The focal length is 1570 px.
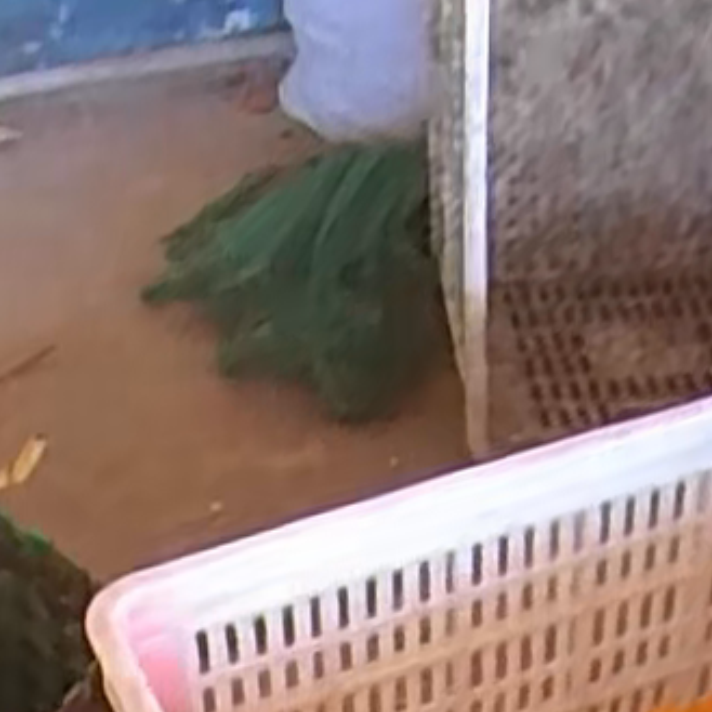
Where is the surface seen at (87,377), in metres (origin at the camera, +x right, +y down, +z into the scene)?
(-0.238, 0.019, 1.386)

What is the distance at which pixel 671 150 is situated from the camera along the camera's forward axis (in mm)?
1547

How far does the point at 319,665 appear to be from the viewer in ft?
2.830

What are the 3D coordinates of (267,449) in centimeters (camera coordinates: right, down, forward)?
(-7.5, 7.9, 132.7)

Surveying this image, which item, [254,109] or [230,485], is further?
[254,109]

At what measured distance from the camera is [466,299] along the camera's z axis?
4.294 ft

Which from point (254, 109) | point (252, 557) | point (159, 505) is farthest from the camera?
point (254, 109)

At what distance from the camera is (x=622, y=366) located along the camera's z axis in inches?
55.84

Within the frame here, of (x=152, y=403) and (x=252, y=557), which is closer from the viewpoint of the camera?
(x=252, y=557)

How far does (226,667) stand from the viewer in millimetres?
828

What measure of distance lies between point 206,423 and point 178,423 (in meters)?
0.025

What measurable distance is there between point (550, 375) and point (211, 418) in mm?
306

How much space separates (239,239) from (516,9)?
341 millimetres

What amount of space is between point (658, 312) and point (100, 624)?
0.887 meters

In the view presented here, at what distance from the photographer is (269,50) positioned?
83.18 inches

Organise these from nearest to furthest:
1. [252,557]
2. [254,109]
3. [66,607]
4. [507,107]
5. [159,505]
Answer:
[252,557] < [66,607] < [159,505] < [507,107] < [254,109]

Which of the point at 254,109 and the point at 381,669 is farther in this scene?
the point at 254,109

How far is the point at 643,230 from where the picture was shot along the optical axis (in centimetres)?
158.2

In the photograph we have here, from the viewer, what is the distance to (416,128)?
5.273ft

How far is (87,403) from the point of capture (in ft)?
4.532

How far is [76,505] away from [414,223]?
17.98 inches

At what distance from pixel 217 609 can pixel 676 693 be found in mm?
359

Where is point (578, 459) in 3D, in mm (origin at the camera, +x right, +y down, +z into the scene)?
(124, 58, 885)
